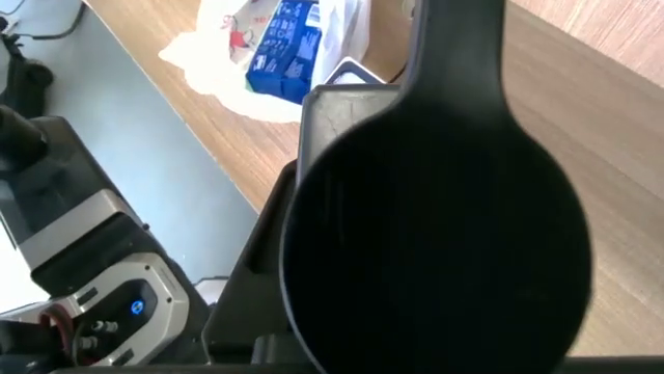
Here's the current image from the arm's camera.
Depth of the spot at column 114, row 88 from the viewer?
~5 feet
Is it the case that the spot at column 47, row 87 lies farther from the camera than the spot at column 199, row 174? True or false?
true
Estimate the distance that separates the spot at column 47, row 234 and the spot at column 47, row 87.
~5 feet
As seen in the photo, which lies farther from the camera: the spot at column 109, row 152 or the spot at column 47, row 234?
the spot at column 109, row 152
